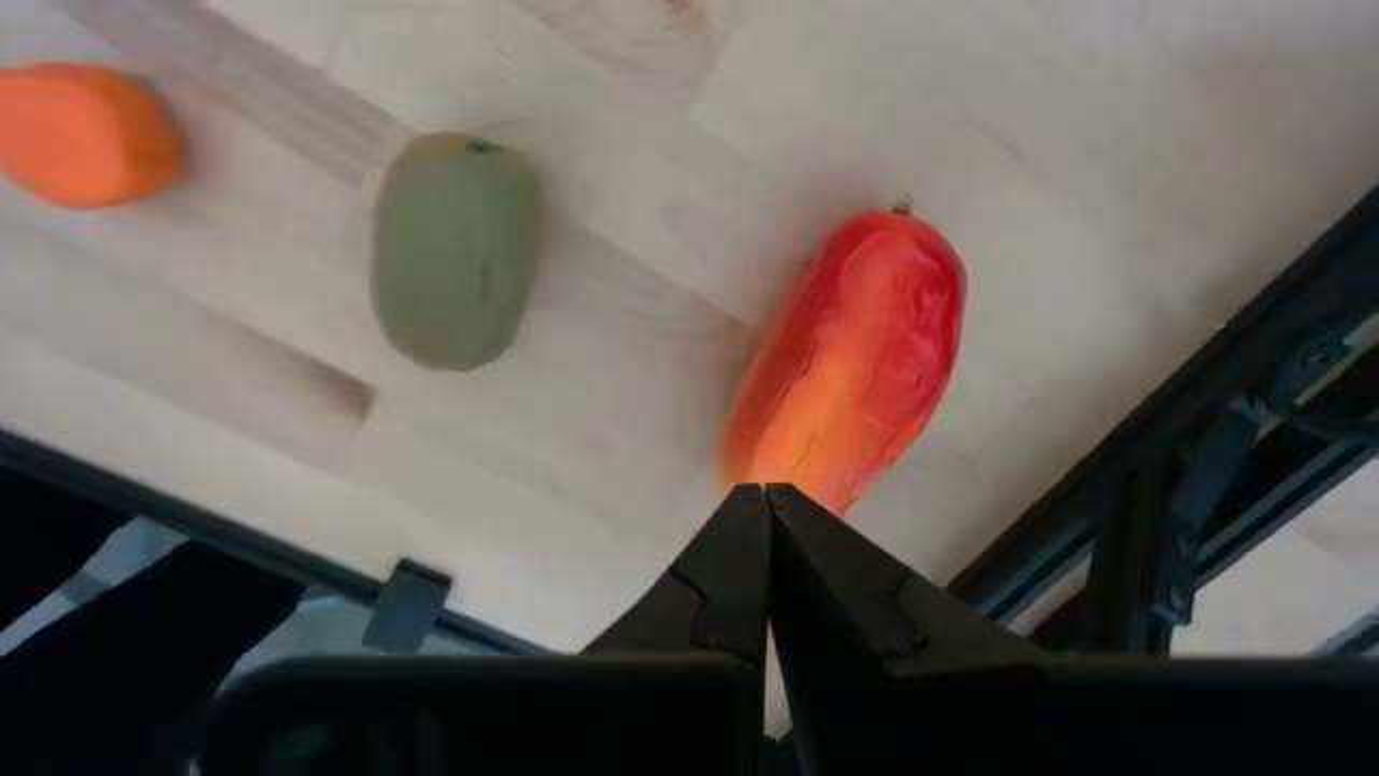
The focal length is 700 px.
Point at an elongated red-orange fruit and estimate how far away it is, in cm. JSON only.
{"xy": [850, 369], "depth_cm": 20.1}
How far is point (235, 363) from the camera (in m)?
0.25
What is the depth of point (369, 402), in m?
0.26
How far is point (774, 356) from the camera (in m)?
0.22
